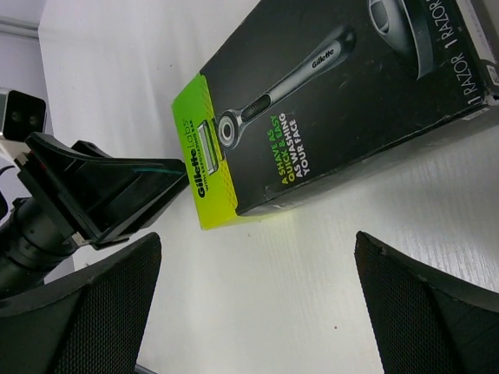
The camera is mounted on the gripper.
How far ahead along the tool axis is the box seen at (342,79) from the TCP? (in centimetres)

4cm

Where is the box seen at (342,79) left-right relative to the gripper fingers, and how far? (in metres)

0.04m to the right

